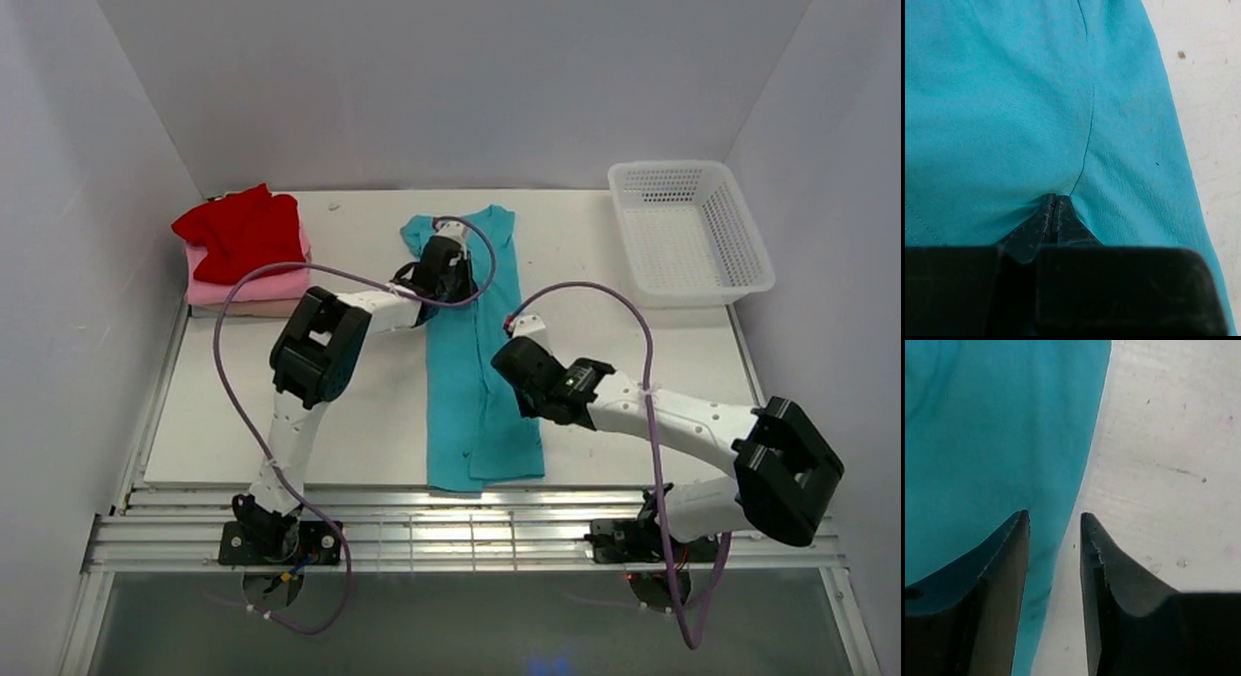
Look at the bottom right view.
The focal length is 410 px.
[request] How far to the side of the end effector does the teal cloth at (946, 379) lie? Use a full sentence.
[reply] Laterally, the teal cloth at (946, 379) lies away from the gripper tips by 0.050 m to the left.
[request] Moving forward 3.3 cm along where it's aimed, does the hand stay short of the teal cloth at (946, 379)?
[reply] Yes
